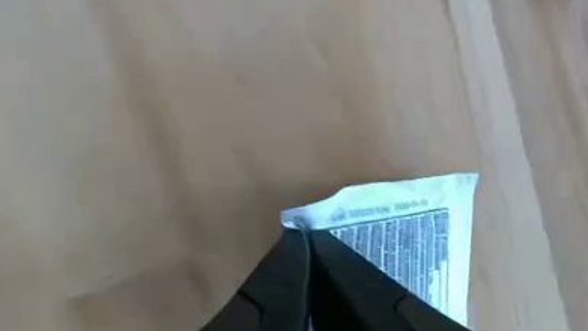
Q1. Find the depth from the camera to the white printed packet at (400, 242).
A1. 13 centimetres

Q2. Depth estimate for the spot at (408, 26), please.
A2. 13 centimetres

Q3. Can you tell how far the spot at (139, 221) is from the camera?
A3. 13 centimetres

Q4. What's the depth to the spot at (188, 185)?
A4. 13 centimetres

